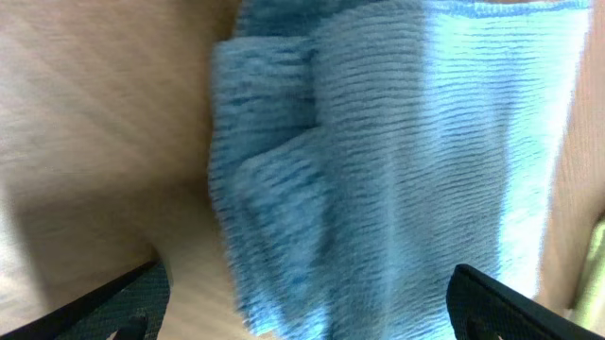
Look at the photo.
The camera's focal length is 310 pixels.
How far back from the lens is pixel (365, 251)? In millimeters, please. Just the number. 89
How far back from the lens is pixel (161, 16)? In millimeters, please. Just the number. 75
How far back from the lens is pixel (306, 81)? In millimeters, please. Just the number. 79
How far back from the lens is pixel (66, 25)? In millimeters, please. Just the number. 67
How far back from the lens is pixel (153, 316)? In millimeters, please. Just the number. 89
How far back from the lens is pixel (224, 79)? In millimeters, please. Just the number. 74
